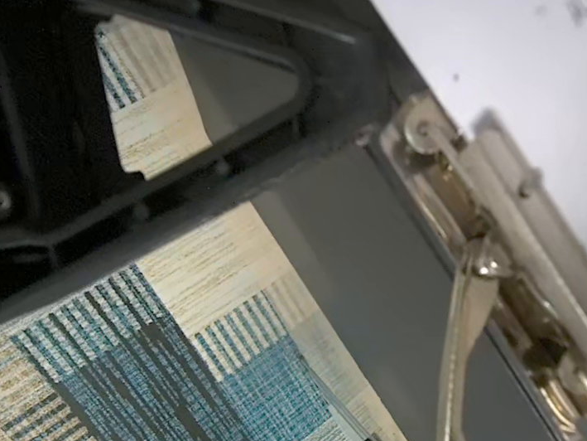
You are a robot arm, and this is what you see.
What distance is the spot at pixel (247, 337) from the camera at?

around 30 inches

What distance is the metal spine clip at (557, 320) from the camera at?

around 4 inches

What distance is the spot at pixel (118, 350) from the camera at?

around 29 inches

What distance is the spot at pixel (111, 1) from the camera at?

around 4 inches

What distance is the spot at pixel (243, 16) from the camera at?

around 4 inches

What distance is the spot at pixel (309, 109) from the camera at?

around 4 inches

